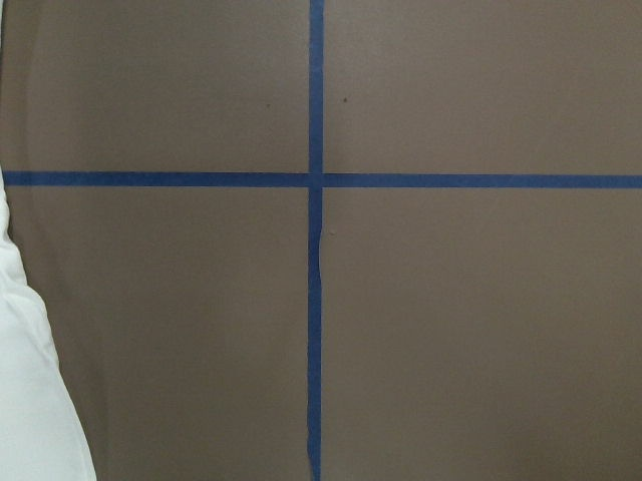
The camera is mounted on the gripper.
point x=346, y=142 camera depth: 32.9 cm.
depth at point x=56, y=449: 31.1 cm.
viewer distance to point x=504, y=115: 33.9 cm.
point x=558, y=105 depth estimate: 34.3 cm.
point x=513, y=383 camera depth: 34.3 cm.
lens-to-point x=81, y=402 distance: 31.4 cm.
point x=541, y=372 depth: 34.5 cm.
